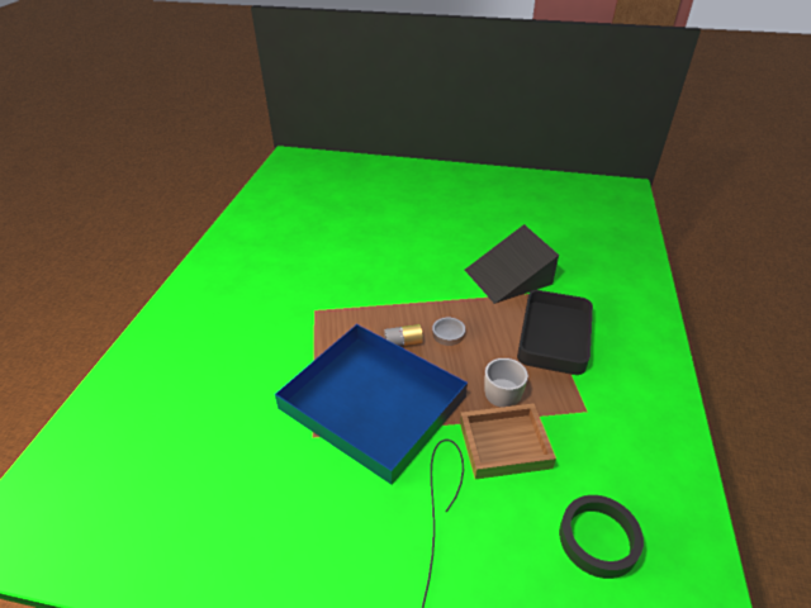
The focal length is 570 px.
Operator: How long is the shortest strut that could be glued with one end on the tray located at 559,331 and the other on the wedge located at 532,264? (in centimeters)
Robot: 2.5
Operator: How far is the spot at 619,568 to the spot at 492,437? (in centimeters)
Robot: 23.2
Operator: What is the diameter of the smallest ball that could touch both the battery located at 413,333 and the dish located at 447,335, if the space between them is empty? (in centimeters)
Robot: 2.2
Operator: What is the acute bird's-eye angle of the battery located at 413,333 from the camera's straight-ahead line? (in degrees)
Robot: 79
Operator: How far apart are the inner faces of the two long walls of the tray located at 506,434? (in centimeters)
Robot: 8.0
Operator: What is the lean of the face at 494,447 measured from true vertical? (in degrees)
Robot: 90
